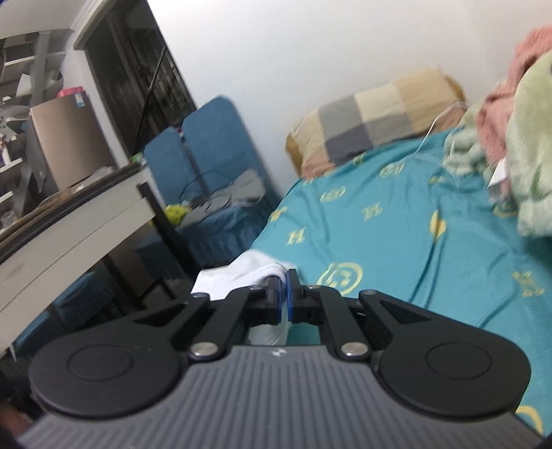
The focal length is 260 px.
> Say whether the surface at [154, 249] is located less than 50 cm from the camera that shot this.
No.
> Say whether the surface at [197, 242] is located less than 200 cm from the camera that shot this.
Yes.
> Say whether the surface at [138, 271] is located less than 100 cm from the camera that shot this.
No.
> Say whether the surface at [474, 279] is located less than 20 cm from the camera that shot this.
No.
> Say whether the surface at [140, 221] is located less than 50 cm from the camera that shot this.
No.
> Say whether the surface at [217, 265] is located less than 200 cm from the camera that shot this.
Yes.
